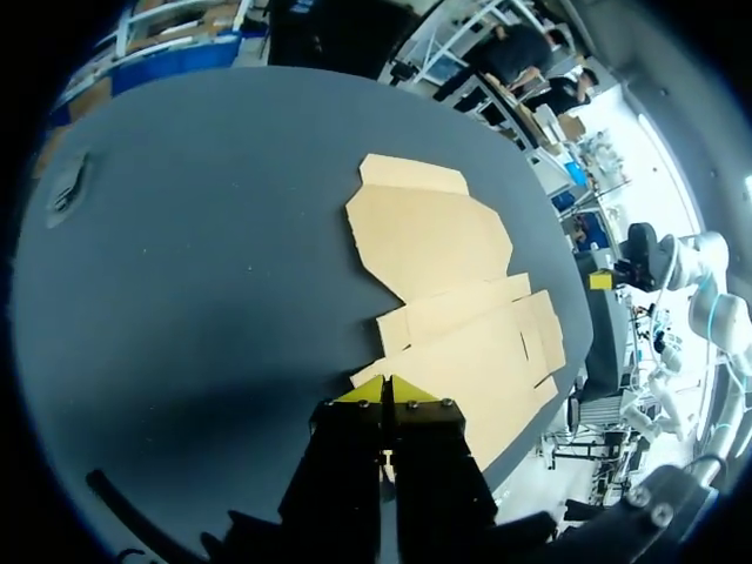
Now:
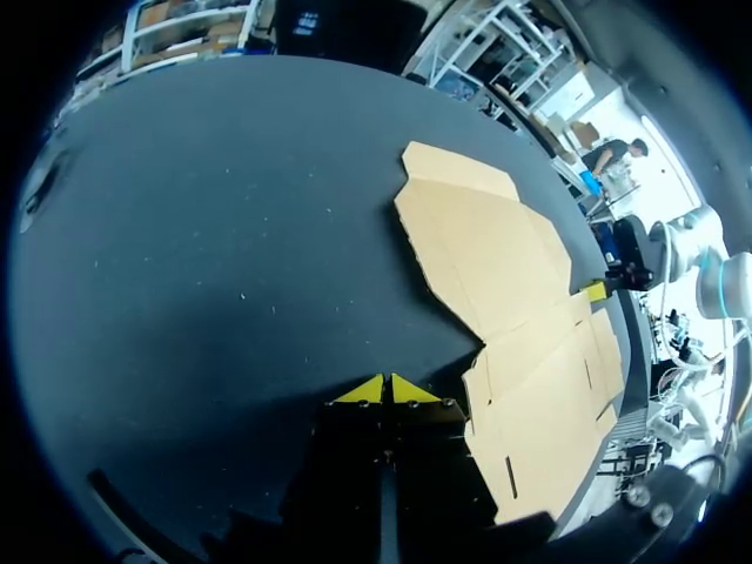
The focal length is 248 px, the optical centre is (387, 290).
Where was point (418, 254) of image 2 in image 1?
[358, 243]
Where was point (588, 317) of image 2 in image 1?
[527, 296]
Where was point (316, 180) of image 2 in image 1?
[295, 192]
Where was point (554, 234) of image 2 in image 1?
[498, 223]
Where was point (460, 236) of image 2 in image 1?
[398, 228]
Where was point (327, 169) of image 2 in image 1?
[303, 183]
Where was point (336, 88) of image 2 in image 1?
[316, 103]
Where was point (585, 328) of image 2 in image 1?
[523, 305]
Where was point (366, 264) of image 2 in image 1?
[325, 249]
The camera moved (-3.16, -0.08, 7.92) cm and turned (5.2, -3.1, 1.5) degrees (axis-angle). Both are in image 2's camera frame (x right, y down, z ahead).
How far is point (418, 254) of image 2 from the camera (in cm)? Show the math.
Match in image 1: (358, 243)
Lens distortion: small
Without the rotation = (358, 243) rotated by (-5.2, 3.1, -1.5) degrees = (371, 267)
Parallax in x = 371 − 418 = -47 px
Pixels from centre = 371 − 387 = -16 px
Depth = (focal length × move right − pixels from centre × move ahead) ÷ parallax = (248 × (-3.16) − (-16) × 7.92) ÷ (-47) = (-783.68 − (-126.72)) ÷ (-47) = -656.96 ÷ (-47) = 14.0 cm
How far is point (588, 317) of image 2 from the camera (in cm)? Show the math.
Match in image 1: (527, 296)
Lens distortion: too large to triangulate
Depth by eye ≈ 26.1 cm
